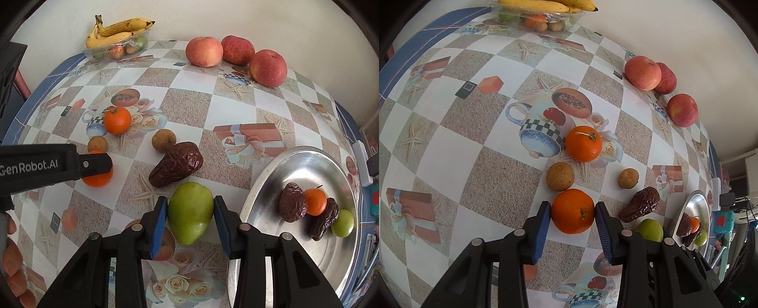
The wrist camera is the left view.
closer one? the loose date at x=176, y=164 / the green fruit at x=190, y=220 The green fruit is closer to the camera.
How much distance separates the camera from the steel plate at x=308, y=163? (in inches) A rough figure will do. The depth is 5 inches.
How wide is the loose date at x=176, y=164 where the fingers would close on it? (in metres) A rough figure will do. About 0.03 metres, judging by the image.
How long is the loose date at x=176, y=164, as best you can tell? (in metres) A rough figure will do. Probably 0.06 metres.
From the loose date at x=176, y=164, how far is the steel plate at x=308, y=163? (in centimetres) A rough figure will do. Straight line: 16 centimetres.
